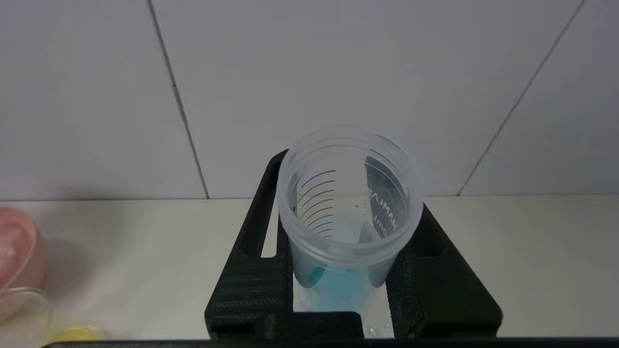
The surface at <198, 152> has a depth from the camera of 16.2 inches.
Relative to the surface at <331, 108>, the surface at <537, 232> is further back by 3.9 inches.
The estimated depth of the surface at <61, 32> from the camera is 11.4 inches.
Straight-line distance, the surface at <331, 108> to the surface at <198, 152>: 7.2 inches.
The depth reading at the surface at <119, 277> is 15.7 inches.
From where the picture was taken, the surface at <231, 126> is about 15.0 inches away.
